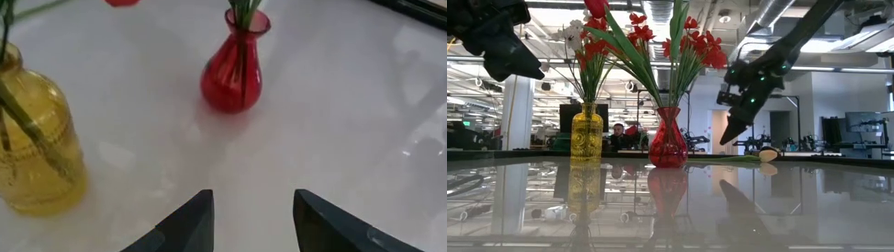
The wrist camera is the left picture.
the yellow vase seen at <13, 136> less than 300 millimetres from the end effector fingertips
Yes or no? yes
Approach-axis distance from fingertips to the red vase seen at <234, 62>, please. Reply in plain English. The remaining forward travel before the fingers are even with the red vase seen at <234, 62> is 0.215 metres.
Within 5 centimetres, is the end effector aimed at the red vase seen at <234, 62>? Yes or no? yes
